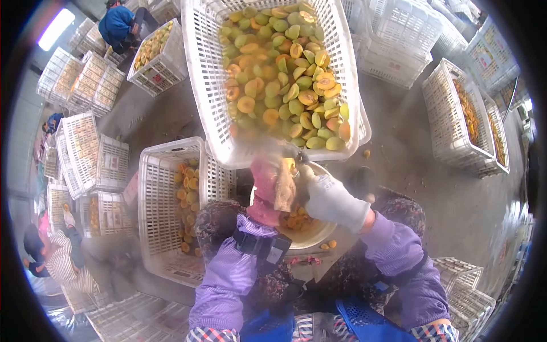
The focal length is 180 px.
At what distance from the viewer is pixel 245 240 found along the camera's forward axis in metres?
0.277

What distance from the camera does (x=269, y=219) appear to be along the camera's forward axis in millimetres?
282

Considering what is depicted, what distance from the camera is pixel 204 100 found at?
0.371 metres

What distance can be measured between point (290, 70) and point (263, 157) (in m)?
0.328

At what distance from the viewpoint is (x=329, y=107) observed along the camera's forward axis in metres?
0.402

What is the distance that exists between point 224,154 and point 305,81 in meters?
0.291

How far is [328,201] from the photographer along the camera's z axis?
0.257m

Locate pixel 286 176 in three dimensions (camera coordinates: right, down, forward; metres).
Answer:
(0.021, 0.005, 0.273)

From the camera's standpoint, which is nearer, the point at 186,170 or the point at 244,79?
the point at 244,79

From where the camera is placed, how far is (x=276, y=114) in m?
0.483

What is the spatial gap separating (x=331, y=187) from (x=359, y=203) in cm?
5.2

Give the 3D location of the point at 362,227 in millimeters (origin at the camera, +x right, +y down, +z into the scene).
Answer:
(136, 81, 231)

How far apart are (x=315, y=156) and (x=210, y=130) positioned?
257 mm

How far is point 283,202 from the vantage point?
271 millimetres

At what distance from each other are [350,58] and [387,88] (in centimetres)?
70.2

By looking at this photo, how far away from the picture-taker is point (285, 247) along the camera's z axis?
282 millimetres

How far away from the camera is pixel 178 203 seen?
2.498ft

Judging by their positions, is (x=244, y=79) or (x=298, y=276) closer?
(x=244, y=79)

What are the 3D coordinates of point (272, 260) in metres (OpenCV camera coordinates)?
(-0.001, 0.151, 0.278)

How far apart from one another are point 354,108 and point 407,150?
591 mm
